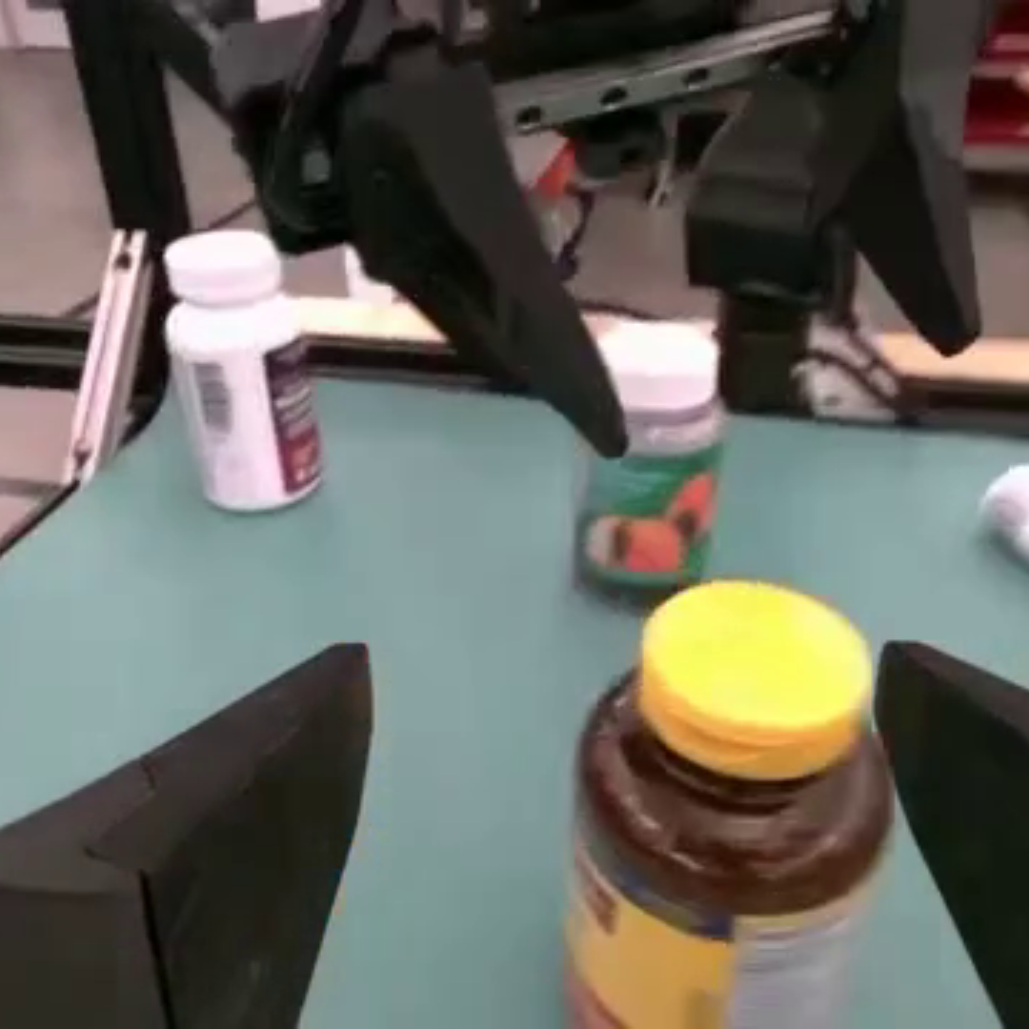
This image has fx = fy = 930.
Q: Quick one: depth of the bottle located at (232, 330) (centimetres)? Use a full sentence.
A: Looking through the camera, the bottle located at (232, 330) is about 42.7 centimetres away.
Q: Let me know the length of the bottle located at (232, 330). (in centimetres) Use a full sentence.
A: Physically, the bottle located at (232, 330) is about 13.3 centimetres in length.
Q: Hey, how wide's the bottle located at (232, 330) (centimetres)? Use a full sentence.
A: The bottle located at (232, 330) has a width of 6.0 centimetres.
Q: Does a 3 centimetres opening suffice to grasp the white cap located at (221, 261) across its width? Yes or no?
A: No
